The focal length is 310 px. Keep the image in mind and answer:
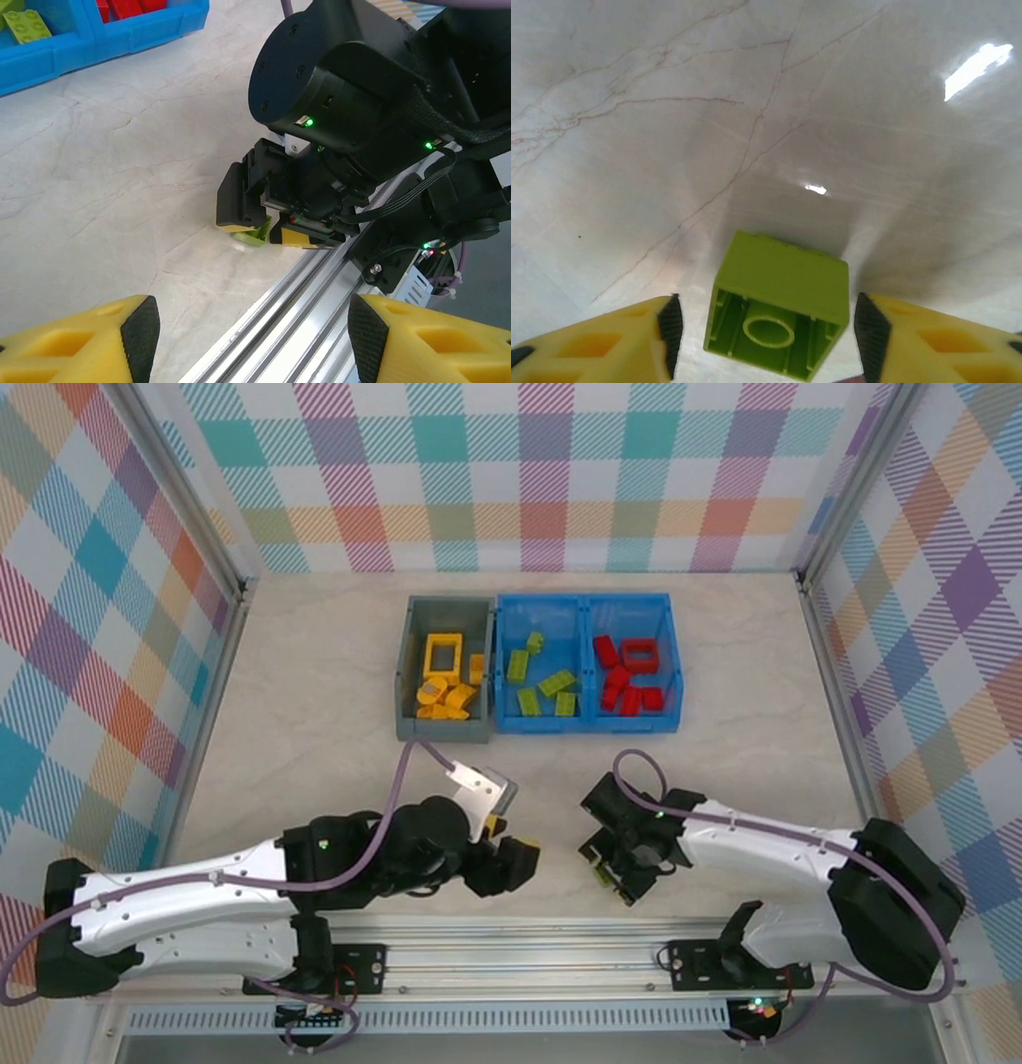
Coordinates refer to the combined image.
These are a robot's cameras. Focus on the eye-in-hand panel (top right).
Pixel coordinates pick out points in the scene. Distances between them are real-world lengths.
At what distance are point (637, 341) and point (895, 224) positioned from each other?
0.066m

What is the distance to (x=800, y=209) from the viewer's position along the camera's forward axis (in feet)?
0.271

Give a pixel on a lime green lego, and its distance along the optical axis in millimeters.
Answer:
[778, 311], 76 millimeters

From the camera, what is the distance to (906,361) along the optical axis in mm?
62

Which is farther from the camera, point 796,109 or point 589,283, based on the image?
point 589,283

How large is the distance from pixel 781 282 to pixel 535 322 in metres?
0.149

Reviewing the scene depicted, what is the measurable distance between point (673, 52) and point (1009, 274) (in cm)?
9.9

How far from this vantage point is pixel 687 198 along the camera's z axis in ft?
0.291

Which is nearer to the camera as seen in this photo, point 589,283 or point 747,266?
point 747,266

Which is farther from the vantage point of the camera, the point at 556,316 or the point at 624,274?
the point at 556,316

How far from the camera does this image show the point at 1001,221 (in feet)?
0.240

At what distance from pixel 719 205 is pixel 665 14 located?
0.047 metres

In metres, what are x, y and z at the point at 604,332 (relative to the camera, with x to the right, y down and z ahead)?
(-0.035, 0.031, 0.069)

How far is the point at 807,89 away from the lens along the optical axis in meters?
0.065

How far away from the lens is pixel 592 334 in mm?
69

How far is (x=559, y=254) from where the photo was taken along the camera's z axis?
4.61 inches

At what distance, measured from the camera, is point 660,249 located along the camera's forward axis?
0.103 metres

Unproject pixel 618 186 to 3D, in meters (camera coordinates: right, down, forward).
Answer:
(-0.042, -0.002, 0.091)
